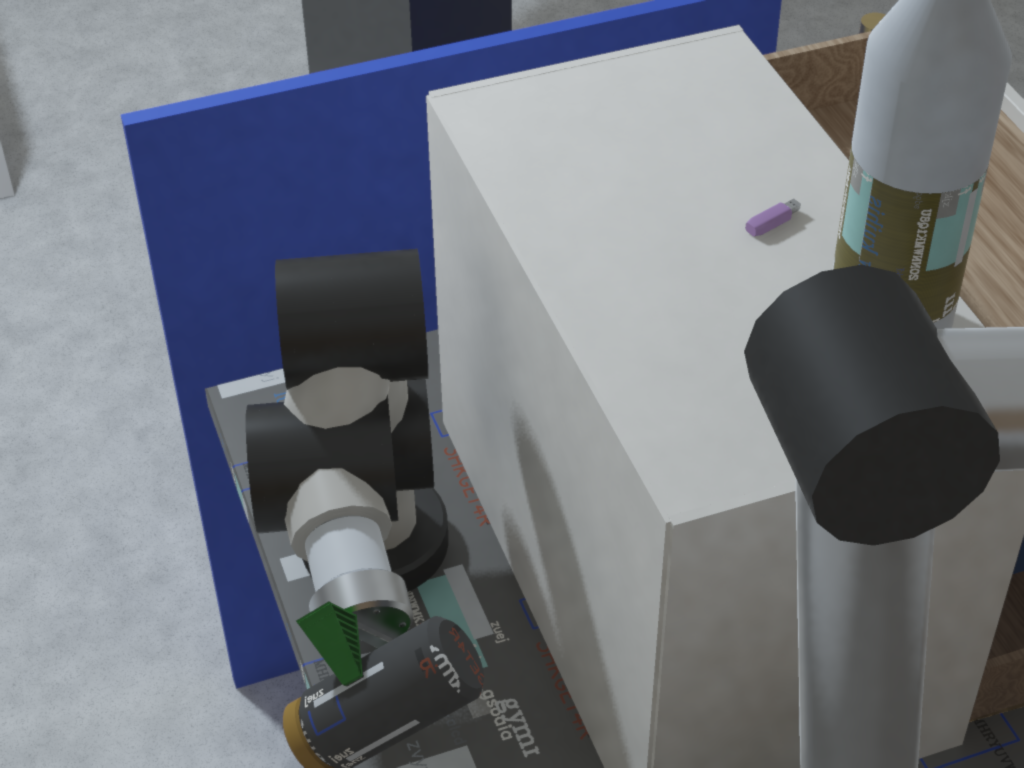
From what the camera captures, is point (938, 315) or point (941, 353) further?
point (938, 315)

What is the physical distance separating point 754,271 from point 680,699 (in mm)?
315

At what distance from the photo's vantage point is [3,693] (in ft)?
8.008

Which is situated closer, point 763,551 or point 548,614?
point 763,551

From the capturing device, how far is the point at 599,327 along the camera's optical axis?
1.263 meters

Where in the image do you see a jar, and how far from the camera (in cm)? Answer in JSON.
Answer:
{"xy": [385, 697], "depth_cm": 125.8}

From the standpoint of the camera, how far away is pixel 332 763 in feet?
4.213

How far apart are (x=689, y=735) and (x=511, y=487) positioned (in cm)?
30.5

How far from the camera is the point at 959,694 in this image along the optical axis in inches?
55.37

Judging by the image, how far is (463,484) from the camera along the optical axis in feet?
5.506

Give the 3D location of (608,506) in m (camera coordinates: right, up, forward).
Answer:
(0.068, -0.086, 1.248)

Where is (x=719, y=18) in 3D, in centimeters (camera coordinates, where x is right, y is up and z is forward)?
(22.9, 40.3, 195.7)

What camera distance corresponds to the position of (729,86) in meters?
1.472

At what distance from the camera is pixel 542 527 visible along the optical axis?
57.14 inches

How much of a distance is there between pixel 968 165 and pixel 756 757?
1.645ft

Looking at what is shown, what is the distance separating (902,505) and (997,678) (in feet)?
2.096

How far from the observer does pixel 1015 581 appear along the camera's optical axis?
157.3 centimetres

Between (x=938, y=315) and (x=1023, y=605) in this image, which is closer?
(x=938, y=315)
